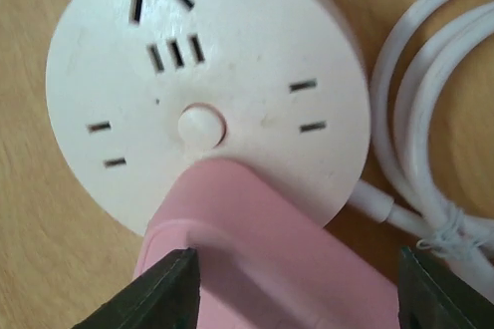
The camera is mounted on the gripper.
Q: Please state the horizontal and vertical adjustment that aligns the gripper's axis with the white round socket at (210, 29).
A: Left 24 millimeters; up 51 millimeters
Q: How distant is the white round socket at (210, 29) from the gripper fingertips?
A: 66 millimeters
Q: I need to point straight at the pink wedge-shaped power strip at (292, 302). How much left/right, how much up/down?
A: Left 1 millimeter / down 10 millimeters
